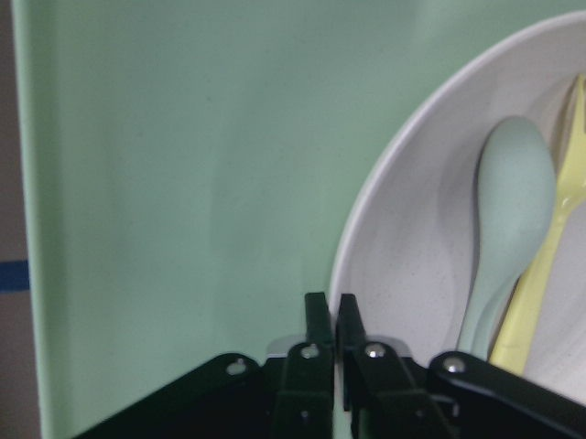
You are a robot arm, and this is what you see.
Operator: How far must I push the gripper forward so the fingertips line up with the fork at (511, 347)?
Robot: 3.6 cm
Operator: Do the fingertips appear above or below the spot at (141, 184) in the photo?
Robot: Below
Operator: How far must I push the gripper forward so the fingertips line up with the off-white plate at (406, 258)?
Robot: 1.7 cm
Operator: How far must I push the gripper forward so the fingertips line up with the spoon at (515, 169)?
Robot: 1.2 cm
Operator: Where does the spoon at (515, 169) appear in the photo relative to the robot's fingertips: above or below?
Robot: Above
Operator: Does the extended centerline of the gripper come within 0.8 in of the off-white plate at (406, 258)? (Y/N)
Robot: N
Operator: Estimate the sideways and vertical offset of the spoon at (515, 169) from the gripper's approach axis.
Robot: Right by 6.8 cm; up by 5.5 cm
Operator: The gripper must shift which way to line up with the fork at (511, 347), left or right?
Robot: Right
